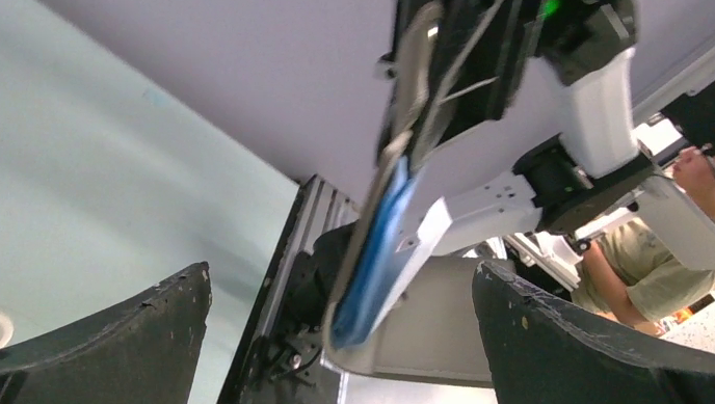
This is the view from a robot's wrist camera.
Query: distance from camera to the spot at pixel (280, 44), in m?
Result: 0.709 m.
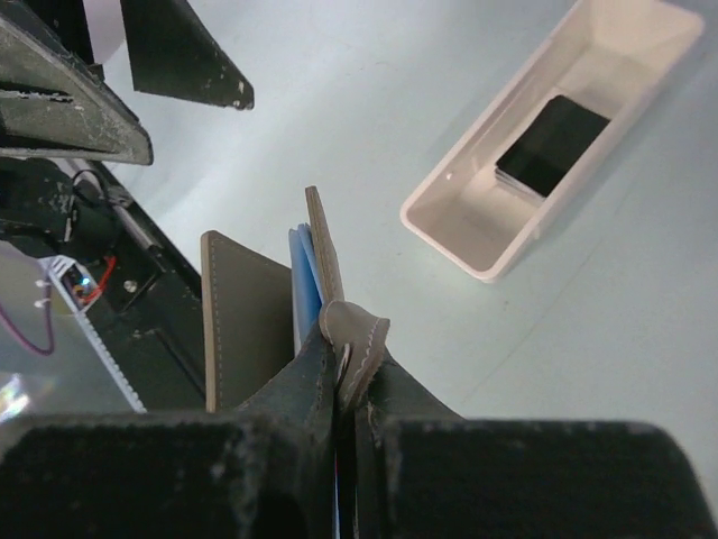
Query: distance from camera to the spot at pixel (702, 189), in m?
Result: 0.399 m.
